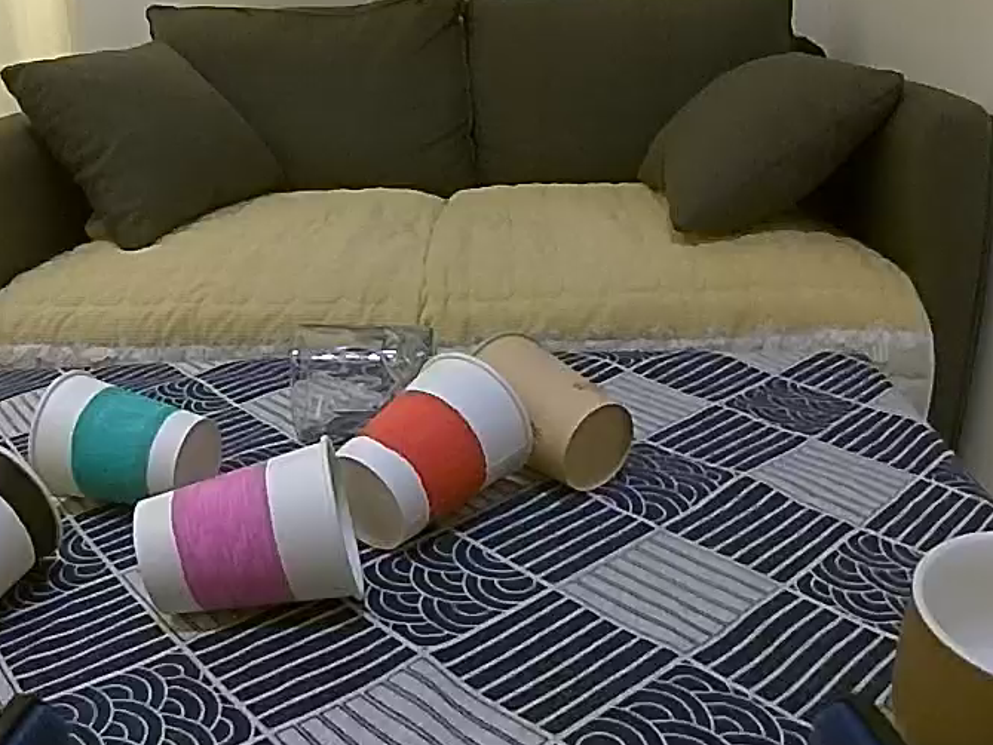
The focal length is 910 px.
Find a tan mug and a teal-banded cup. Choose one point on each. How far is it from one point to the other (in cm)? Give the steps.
Tan mug: at (989, 699), depth ≈ 23.4 cm
Teal-banded cup: at (107, 444), depth ≈ 46.9 cm
Difference across the image ≈ 35.4 cm
Depth difference = 46.9 - 23.4 = 23.5 cm
Distance = √(difference across the image² + depth difference²) = √(35.4² + 23.5²) = 42.5 cm
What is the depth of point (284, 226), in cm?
119.3
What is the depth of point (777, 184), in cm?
101.3
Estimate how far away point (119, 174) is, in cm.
114.8
